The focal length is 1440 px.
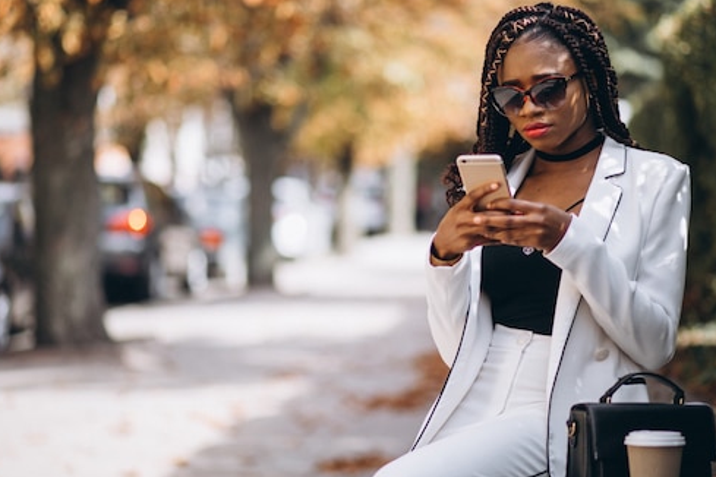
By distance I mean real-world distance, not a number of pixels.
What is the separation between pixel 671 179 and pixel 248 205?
21.5 meters

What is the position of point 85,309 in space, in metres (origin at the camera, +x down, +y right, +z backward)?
(0.72, -2.77, -14.63)

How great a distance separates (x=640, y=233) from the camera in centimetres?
380

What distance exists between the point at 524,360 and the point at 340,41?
1702cm

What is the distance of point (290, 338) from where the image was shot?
16624 mm

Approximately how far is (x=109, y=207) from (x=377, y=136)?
11.9m

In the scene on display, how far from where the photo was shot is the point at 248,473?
27.6 ft

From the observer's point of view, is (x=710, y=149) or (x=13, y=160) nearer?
(x=710, y=149)

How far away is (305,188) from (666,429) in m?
50.1

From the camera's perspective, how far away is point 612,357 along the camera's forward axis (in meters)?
3.80

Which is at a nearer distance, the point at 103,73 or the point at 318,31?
the point at 103,73

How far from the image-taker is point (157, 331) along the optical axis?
17.5 meters

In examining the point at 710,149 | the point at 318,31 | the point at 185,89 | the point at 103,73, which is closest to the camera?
the point at 710,149

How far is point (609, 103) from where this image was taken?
13.5 feet

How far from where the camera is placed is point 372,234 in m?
59.4

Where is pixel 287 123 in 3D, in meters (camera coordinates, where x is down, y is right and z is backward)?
(-2.04, -1.25, -25.51)

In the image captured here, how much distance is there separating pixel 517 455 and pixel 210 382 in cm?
913

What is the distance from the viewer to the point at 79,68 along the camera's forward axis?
14.3 metres

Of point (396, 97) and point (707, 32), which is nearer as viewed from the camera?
point (707, 32)

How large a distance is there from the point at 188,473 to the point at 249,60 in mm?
9500

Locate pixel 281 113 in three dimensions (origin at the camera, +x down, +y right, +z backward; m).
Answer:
(-2.23, -1.36, -25.65)

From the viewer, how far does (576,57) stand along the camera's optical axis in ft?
13.3

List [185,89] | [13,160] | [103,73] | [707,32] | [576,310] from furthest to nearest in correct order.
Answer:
[13,160]
[185,89]
[103,73]
[707,32]
[576,310]
